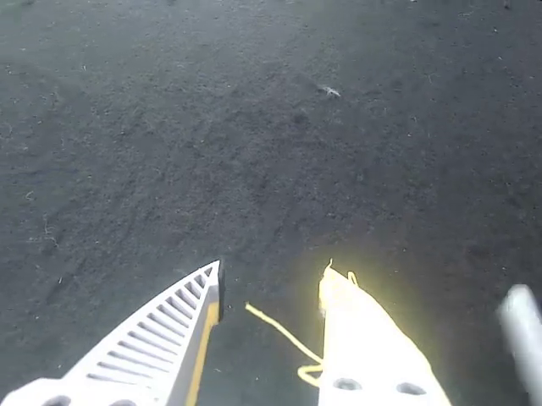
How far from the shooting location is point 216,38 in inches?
12.05

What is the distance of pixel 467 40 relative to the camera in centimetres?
30.1

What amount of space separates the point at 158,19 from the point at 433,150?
239 millimetres

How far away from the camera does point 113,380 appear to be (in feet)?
0.260

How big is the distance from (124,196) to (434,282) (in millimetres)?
176

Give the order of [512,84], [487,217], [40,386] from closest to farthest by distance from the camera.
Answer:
[40,386] < [487,217] < [512,84]

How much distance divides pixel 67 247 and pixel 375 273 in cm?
16.4

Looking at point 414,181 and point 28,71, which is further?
point 28,71

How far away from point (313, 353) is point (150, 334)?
104 millimetres

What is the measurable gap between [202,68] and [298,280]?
177 millimetres

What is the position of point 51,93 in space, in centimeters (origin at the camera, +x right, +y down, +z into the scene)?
(-14.9, -7.4, 27.4)

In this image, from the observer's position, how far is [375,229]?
212mm

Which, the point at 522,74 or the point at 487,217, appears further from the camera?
the point at 522,74

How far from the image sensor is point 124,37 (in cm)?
30.9

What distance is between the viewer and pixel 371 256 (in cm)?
20.3

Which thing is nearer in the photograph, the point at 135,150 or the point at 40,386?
the point at 40,386

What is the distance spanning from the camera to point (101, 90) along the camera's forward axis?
10.83 inches

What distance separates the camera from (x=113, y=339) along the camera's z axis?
0.303ft

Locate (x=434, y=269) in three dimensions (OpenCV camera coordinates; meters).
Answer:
(0.089, 0.037, 0.199)

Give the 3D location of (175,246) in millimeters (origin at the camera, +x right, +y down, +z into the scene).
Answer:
(-46, 26, 208)

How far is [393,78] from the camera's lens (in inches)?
10.94

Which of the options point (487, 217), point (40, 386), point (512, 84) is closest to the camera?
point (40, 386)

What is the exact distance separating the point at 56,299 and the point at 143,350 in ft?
0.425
